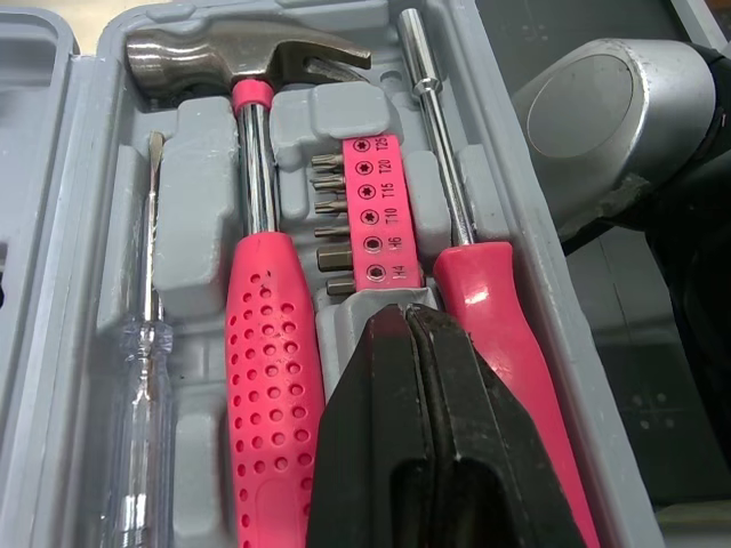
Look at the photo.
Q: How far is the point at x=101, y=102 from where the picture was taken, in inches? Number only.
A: 4.9
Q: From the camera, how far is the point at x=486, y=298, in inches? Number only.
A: 4.0
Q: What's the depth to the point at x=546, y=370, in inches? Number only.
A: 3.8
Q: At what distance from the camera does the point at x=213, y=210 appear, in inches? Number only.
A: 4.6
